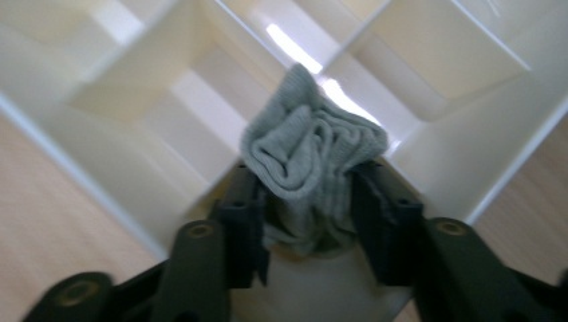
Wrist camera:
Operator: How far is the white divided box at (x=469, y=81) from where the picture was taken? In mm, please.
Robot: 132 mm
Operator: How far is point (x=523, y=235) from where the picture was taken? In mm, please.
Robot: 154 mm
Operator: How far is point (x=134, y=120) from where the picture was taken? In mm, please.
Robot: 146 mm
